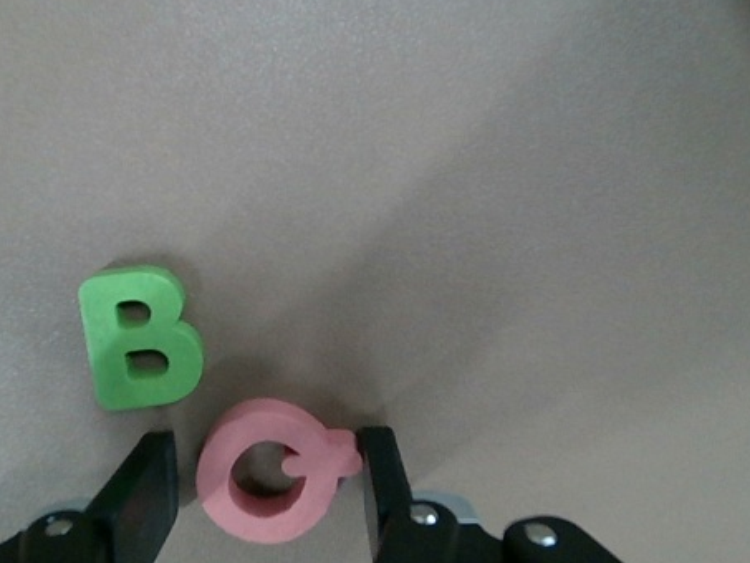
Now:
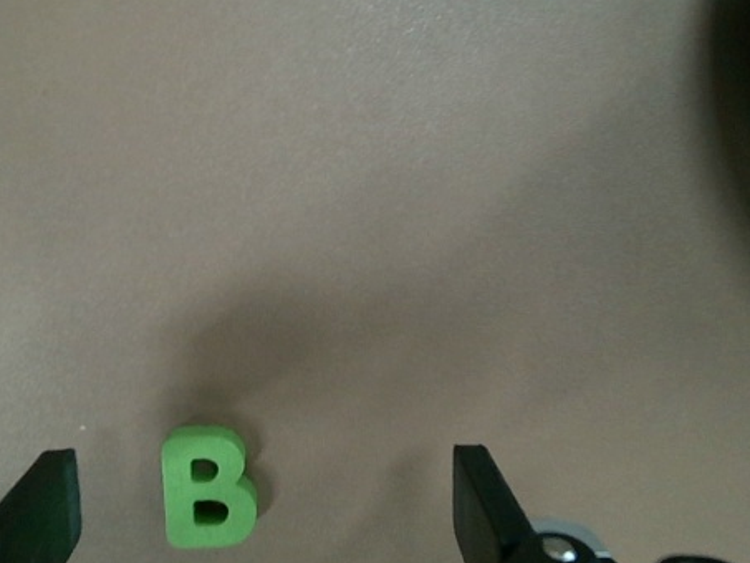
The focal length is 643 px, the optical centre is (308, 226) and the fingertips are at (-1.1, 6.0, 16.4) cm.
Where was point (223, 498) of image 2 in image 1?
[160, 346]
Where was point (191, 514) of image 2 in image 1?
[123, 367]
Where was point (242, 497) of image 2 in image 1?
[184, 344]
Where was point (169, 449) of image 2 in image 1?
[88, 292]
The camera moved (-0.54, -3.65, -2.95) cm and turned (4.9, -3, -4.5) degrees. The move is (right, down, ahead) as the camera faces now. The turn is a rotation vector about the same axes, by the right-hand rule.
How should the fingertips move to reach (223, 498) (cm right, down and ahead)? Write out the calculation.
In image 1: (160, 346)
Lens distortion: small
With the camera's turn undone = (160, 346) rotated by (-4.9, 3, 4.5) degrees = (181, 391)
Shift in y = 391 - 498 = -107 px
Pixels from centre = 391 - 226 = 165 px
Depth = (focal length * move down - pixels from centre * move ahead) / shift = (643 * (-3.65) - 165 * (-2.95)) / (-107) = (-2346.95 - (-486.75)) / (-107) = -1860.2 / (-107) = 17.4 cm
Right of the camera = (x - centre x) * depth / focal length = (223 - 308) * 17.4 / 643 = -2.3 cm
Down from the camera = (y - centre y) * depth / focal length = (498 - 226) * 17.4 / 643 = 7.4 cm
Offset = (right, down, depth) - fingertips = (-2.3, 7.4, 17.4) - (-1.1, 6.0, 16.4) = (-1.2, 1.4, 1.0) cm
Would closing now pinch that exact spot? maybe
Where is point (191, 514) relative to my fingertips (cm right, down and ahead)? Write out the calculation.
In image 1: (123, 367)
Lens distortion: small
With the camera's turn undone = (123, 367) rotated by (-4.9, 3, 4.5) degrees = (143, 409)
Shift in y = 409 - 514 = -105 px
Pixels from centre = 409 - 226 = 183 px
Depth = (focal length * move down - pixels from centre * move ahead) / shift = (643 * (-3.65) - 183 * (-2.95)) / (-105) = (-2346.95 - (-539.85)) / (-105) = -1807.1 / (-105) = 17.2 cm
Right of the camera = (x - centre x) * depth / focal length = (191 - 308) * 17.2 / 643 = -3.1 cm
Down from the camera = (y - centre y) * depth / focal length = (514 - 226) * 17.2 / 643 = 7.7 cm
Offset = (right, down, depth) - fingertips = (-3.1, 7.7, 17.2) - (-1.1, 6.0, 16.4) = (-2.0, 1.7, 0.8) cm
Would closing now pinch that exact spot? no
